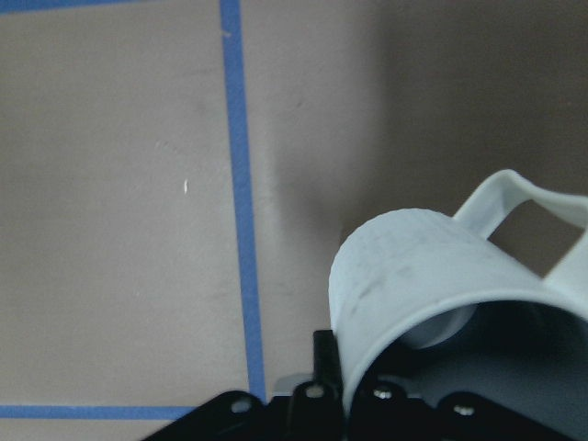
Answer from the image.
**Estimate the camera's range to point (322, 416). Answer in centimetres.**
Somewhere near 10.1cm.

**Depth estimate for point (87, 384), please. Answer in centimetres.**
I'd say 27.0cm.

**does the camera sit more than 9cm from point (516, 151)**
Yes

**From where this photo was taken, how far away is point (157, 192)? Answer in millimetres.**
Looks like 232mm.

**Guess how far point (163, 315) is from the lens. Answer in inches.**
10.0in, roughly.

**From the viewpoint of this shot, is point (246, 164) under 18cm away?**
No

